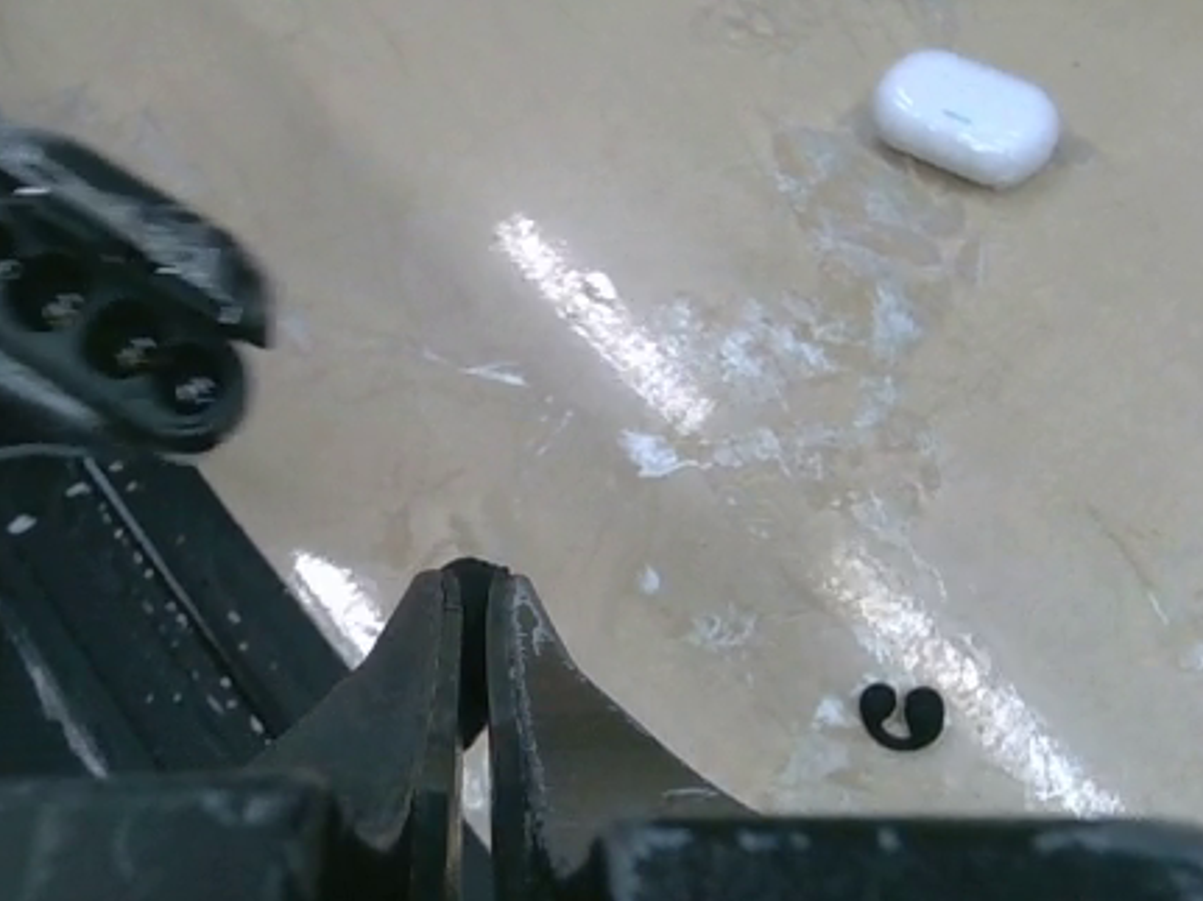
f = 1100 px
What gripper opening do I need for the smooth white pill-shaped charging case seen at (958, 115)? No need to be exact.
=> 4 centimetres
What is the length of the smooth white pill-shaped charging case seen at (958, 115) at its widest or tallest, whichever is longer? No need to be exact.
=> 7 centimetres
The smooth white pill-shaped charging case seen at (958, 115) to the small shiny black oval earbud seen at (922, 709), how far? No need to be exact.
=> 21 centimetres
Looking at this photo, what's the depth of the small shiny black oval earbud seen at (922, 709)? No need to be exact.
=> 36 centimetres
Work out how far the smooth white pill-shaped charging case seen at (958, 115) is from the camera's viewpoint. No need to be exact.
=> 39 centimetres
